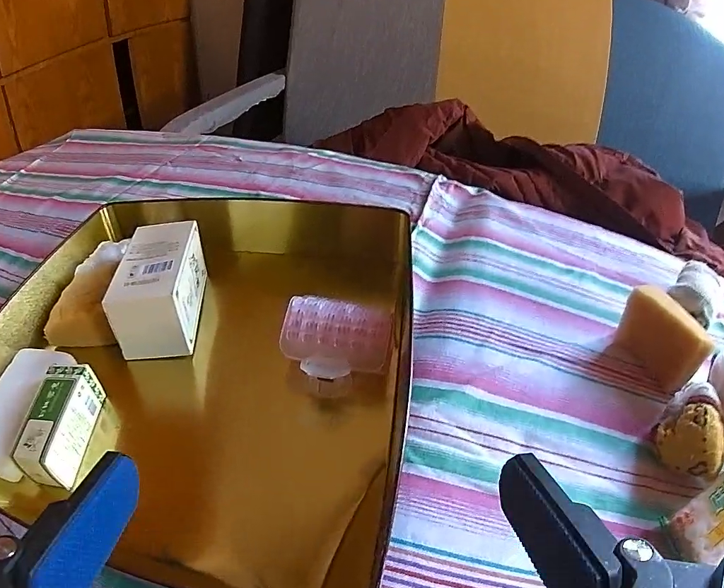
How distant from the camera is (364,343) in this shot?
252mm

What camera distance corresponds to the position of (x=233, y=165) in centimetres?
51.2

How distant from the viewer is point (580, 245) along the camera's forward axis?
41.1cm

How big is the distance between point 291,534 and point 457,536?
0.273 feet

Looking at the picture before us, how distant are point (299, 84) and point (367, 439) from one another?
98.2 centimetres

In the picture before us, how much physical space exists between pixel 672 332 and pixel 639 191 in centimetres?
33.9

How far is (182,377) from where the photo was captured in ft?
0.848

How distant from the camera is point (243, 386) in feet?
0.845

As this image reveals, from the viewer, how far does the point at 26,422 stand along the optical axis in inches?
7.10

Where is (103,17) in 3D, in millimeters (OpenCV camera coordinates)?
(-673, -784, 860)

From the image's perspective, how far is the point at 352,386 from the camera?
26.1cm

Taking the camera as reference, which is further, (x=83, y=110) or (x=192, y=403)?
(x=83, y=110)

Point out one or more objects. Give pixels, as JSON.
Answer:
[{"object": "shallow gold tray", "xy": [394, 398]}, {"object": "brown plush toy", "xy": [695, 434]}]

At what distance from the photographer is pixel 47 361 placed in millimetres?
231

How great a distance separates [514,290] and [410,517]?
0.699ft

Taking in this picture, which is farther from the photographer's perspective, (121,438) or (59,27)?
(59,27)

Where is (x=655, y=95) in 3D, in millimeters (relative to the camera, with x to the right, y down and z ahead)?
(656, -447, 727)
